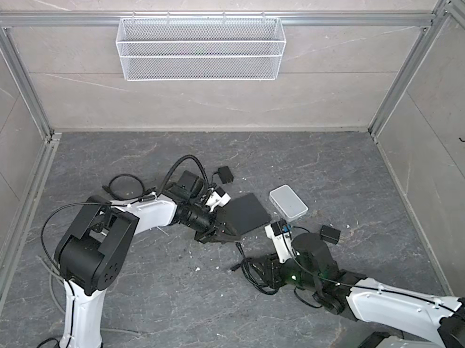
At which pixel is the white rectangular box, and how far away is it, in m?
(291, 206), 1.011 m
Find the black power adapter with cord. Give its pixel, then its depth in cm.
(225, 174), 109.8 cm
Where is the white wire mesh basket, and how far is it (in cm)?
(252, 52), 90.9 cm
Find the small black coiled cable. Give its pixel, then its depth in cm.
(107, 188), 106.2 cm
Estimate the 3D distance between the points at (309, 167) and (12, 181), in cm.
94.0
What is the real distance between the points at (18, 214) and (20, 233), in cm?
9.9
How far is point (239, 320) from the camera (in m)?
0.828
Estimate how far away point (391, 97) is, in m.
1.142
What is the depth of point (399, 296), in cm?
55.0
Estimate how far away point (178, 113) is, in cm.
120.9
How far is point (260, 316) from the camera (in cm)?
83.1
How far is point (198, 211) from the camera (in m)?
0.840
